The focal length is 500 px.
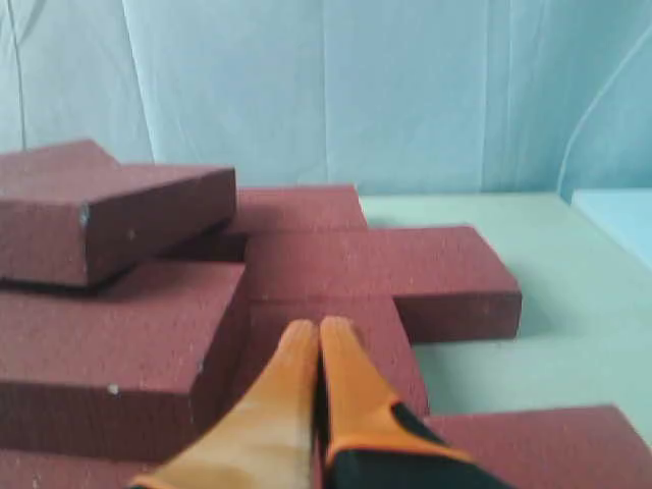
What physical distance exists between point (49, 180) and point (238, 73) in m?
0.335

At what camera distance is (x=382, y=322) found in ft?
1.236

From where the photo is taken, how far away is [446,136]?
0.693 meters

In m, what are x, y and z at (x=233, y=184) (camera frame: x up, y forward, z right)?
(0.039, 0.514, -0.093)

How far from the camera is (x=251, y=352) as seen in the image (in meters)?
0.345

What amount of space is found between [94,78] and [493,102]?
521 millimetres

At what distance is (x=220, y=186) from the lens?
19.00 inches

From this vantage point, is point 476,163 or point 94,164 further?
point 476,163

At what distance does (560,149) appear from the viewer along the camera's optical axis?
0.708 metres

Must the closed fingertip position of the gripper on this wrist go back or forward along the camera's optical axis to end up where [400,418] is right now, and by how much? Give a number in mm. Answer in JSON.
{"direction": "back", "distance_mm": 43}

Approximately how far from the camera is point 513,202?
2.264 ft

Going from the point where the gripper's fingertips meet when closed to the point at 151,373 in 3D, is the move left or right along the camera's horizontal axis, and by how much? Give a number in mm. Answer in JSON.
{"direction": "left", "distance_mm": 88}

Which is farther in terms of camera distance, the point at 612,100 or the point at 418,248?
the point at 612,100

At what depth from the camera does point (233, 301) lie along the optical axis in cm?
32.2

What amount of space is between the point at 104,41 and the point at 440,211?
0.477m

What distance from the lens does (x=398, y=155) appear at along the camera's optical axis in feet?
2.309

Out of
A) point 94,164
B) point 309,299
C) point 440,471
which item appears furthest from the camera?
point 94,164

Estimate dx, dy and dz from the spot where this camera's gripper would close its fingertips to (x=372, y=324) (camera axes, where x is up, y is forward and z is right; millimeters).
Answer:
(-44, 254, 36)

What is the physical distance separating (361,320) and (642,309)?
11.36 inches

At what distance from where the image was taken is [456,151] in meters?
0.703

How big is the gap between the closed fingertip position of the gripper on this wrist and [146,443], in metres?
0.190

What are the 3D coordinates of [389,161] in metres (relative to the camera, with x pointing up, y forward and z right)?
(0.087, 0.707, 0.092)

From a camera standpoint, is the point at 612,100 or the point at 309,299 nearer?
the point at 309,299

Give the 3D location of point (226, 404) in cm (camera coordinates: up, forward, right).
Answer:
(-10.9, 30.3, -5.9)

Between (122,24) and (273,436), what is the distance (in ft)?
2.164

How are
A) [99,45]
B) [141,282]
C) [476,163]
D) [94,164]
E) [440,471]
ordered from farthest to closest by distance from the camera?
[476,163]
[99,45]
[94,164]
[141,282]
[440,471]

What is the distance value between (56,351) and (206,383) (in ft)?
0.270
